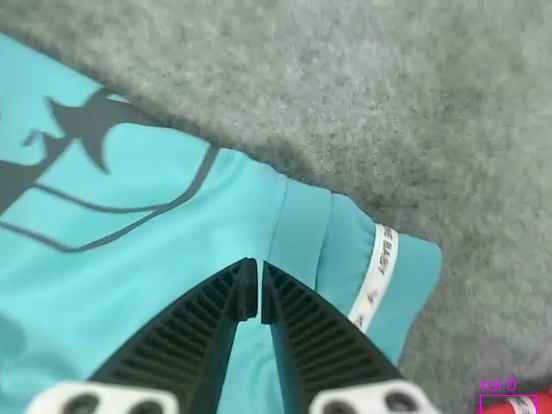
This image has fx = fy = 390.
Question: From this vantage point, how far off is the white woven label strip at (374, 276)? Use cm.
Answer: It's about 16.6 cm away.

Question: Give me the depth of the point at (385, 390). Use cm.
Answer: It's roughly 7.5 cm from the lens.

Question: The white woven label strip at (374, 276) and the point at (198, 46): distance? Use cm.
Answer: 12.3 cm

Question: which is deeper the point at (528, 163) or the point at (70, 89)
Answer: Farther: the point at (528, 163)

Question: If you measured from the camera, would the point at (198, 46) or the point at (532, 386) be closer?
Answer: The nearer one is the point at (198, 46).

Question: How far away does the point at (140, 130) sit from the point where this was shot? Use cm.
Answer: Maybe 15.1 cm.

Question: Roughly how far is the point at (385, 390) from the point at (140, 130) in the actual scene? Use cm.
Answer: Straight line: 12.5 cm.

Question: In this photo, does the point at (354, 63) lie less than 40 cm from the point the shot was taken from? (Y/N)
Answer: Y.

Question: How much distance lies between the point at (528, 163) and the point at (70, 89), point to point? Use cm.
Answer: My estimate is 21.0 cm.

